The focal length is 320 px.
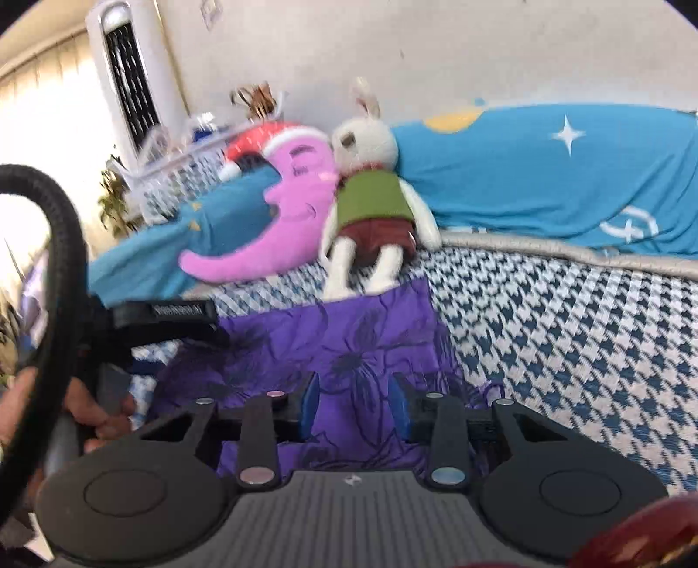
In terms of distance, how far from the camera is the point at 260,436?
71 millimetres

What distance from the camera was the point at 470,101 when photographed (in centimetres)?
40.8

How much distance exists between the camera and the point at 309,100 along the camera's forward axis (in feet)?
2.071

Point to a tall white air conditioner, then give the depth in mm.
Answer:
[130,78], 880 mm

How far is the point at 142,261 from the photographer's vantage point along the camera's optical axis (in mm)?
464

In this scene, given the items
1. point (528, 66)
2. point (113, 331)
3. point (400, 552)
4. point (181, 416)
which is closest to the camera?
point (400, 552)

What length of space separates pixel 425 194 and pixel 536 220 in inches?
6.31

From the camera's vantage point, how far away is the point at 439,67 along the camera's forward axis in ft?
1.330

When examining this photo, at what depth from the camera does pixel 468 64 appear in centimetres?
37.0

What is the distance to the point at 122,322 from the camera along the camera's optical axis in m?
0.182

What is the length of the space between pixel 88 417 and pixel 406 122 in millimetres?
502

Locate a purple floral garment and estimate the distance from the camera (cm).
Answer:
(349, 341), 24.4 cm

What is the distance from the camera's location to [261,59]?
0.650m

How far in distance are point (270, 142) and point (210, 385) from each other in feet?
1.474

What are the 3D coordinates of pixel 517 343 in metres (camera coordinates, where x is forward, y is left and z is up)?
(0.234, -0.132, -0.031)

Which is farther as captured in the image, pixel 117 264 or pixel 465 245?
pixel 117 264

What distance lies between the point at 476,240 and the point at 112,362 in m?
0.391

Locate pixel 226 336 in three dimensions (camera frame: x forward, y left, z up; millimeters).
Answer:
(271, 108, -28)

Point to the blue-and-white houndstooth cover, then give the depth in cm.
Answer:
(567, 341), 21.3 cm

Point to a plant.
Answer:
[114, 201]

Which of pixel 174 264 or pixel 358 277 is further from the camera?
pixel 174 264
